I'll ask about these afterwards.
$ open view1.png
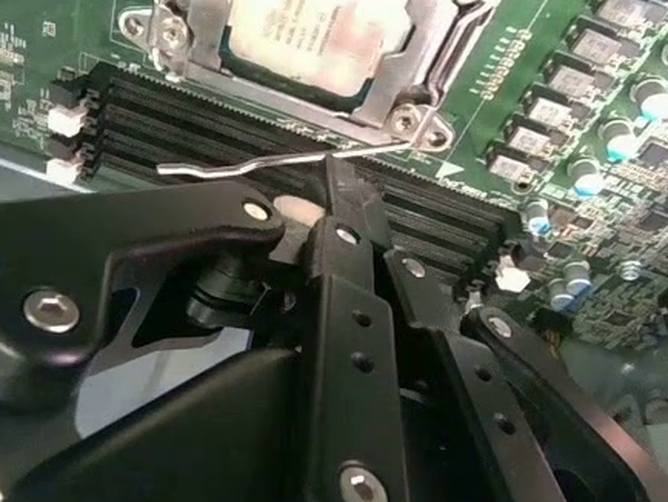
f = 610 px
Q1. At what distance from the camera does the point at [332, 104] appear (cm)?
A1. 17.7

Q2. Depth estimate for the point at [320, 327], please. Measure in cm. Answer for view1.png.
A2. 8.9

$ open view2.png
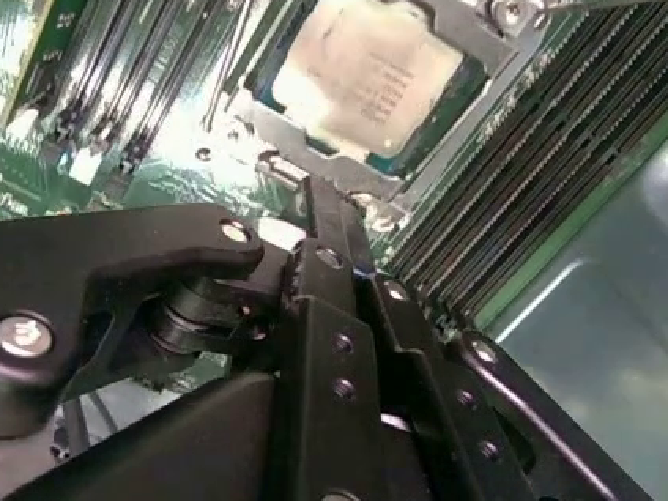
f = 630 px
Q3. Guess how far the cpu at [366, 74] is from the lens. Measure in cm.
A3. 17.8

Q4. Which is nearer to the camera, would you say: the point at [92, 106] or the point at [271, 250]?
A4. point at [271, 250]

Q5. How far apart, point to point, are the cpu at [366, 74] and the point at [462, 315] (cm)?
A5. 9.5

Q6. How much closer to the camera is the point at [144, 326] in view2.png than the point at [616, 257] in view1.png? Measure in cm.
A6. 10.4

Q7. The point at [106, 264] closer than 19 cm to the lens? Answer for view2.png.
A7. yes

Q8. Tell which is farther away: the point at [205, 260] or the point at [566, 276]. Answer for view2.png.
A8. point at [566, 276]

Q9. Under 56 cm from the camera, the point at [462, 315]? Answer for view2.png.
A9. yes

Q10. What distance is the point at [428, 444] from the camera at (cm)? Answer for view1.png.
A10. 8.9

